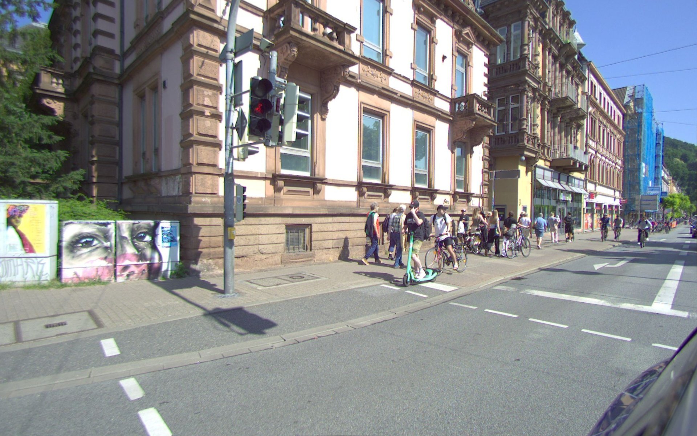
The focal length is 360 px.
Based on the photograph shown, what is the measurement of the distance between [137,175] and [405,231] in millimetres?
7521

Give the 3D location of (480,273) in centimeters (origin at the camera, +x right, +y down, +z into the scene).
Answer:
(346, 146, 915)

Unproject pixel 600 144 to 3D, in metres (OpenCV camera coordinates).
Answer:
(26.96, -7.00, 37.80)

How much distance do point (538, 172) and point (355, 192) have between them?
17001 millimetres

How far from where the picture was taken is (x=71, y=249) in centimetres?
656

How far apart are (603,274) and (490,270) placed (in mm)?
2847

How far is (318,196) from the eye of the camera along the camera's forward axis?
10.4 m

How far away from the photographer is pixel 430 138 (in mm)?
14834

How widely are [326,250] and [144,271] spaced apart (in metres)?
4.82

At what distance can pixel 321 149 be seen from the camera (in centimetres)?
1046

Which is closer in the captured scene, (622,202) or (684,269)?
(684,269)

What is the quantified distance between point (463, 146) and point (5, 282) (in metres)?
16.5

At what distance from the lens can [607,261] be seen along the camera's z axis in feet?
41.5

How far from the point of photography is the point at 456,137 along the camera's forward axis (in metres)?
15.8

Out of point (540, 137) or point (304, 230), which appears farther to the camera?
point (540, 137)

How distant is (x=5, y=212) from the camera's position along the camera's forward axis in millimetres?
6335

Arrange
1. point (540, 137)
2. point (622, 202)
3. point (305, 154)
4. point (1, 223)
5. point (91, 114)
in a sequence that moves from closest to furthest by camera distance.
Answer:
point (1, 223), point (305, 154), point (91, 114), point (540, 137), point (622, 202)

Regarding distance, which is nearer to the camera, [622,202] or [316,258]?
[316,258]

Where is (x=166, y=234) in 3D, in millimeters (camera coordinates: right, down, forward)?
(-3703, 414, 7520)

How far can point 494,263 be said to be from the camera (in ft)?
35.9

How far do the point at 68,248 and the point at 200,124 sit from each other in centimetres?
339

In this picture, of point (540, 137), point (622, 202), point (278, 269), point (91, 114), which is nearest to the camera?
point (278, 269)

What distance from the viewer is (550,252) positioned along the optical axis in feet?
47.6
